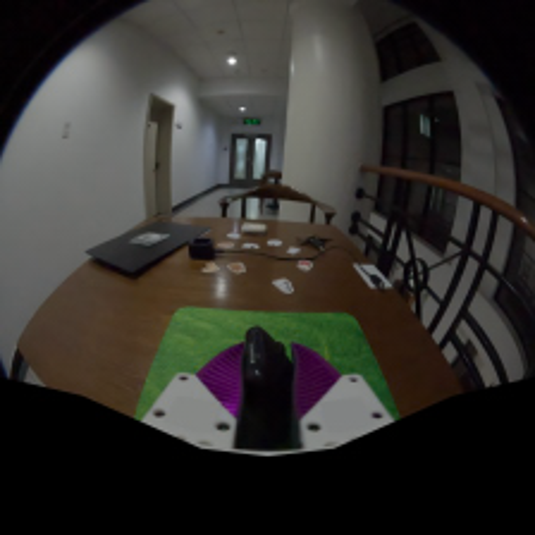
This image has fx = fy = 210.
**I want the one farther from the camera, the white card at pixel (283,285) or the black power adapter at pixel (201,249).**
The farther one is the black power adapter.

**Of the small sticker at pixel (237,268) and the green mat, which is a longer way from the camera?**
The small sticker.

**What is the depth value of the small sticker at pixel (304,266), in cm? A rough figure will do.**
Close to 43 centimetres.

